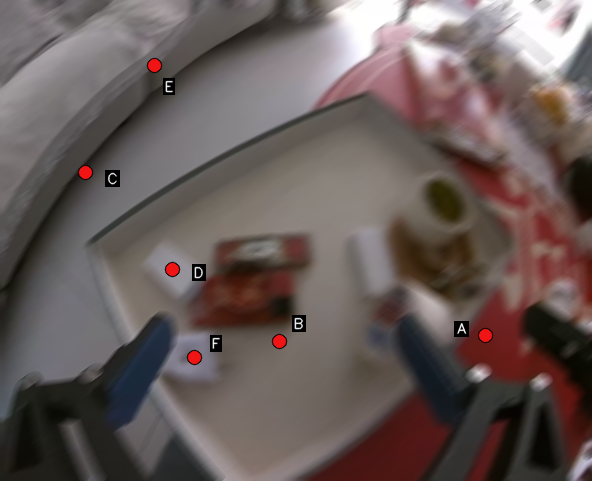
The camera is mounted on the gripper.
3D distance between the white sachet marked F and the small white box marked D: 6.3 cm
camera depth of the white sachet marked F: 14.2 cm
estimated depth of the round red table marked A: 17.9 cm
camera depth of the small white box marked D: 16.9 cm
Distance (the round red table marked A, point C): 111.5 cm
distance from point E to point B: 82.3 cm
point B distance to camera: 16.7 cm
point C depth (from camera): 71.2 cm
